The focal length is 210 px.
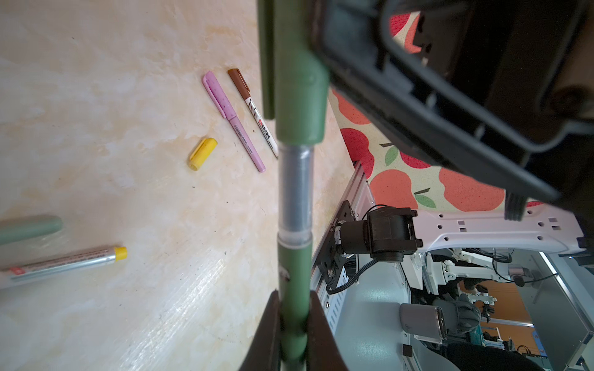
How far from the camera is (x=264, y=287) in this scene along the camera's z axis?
0.883 ft

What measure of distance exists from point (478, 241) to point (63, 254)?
1.553 ft

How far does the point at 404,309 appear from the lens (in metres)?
0.674

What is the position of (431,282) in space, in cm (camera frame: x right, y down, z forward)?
(74.6, 51.0, 111.7)

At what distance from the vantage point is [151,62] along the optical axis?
214mm

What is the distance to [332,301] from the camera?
381mm

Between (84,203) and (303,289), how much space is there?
0.180 meters

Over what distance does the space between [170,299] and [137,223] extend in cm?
7.0

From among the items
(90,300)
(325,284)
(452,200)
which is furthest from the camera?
(452,200)

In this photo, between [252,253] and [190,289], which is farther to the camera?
[252,253]

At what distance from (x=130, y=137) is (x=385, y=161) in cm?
63.3

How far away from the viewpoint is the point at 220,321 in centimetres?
21.6

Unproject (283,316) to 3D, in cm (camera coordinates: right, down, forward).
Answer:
(-0.3, 4.5, 7.4)

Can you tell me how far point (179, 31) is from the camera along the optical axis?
0.248 metres

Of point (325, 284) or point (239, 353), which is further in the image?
point (325, 284)

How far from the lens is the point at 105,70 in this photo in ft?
0.594

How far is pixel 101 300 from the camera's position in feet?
0.496
